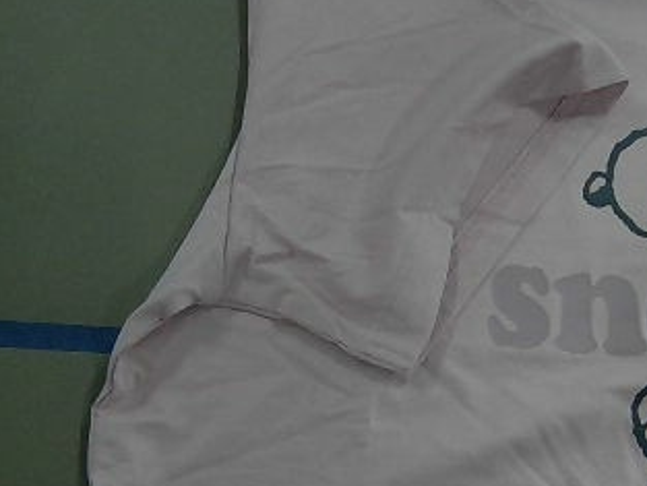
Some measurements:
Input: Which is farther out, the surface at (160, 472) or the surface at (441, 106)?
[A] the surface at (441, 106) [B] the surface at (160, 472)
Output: A
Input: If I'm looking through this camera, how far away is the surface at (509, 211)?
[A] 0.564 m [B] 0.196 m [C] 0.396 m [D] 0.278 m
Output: C
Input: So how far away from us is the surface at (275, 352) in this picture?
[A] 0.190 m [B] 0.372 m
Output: B
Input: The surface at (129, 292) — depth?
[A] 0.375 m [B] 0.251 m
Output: A
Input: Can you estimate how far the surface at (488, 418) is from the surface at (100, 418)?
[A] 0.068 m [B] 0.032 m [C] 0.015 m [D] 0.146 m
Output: D
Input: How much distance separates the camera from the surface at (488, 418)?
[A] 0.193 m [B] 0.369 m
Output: B
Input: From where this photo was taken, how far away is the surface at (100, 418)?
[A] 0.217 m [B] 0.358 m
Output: B
